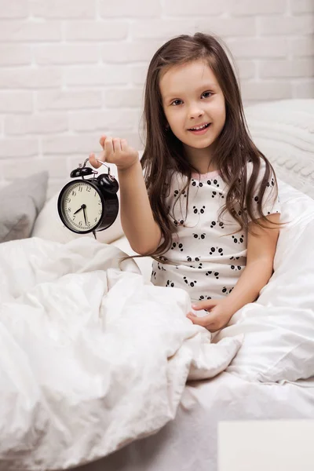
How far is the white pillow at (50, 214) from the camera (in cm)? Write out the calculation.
Opposite edges: (31, 234), (123, 234)
Actual span ≈ 29.5 cm
Apparent span = 123 - 31 = 92 px
Focal length ≈ 630 px
Distance from the camera = focal length · actual span / apparent span = 630 · 29.5 / 92 = 202.0 cm
